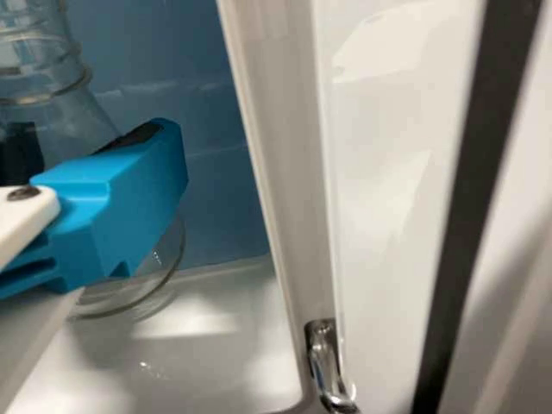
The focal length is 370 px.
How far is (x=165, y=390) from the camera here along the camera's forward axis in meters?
0.16

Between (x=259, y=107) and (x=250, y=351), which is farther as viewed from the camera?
(x=250, y=351)

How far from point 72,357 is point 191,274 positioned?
0.07 meters

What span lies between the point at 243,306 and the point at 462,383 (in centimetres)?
13.1

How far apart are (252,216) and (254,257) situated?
2.3cm

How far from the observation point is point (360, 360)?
0.318ft

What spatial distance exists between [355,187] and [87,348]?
17.1 cm

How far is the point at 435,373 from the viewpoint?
0.230 ft

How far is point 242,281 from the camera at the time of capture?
19.8 cm

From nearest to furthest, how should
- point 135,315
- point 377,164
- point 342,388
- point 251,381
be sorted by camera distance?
point 377,164 → point 342,388 → point 251,381 → point 135,315

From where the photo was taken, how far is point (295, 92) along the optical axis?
0.229ft

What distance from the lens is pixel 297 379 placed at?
0.15 meters

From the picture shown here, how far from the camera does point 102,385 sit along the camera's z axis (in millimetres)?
166

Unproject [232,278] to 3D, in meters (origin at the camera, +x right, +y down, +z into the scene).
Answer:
(-0.021, 0.038, 0.201)

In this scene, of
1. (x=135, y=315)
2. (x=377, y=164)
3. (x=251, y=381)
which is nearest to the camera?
(x=377, y=164)

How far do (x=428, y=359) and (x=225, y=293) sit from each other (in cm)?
13.6

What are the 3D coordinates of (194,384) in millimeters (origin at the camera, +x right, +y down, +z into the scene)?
(-33, 75, 160)

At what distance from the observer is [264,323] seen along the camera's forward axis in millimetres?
178

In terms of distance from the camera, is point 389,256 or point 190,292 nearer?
point 389,256

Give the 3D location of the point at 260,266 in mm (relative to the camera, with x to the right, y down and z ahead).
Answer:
(-6, 32, 203)

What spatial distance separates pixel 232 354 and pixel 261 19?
144mm

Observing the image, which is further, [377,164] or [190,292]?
[190,292]

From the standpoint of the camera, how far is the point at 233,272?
0.668 ft
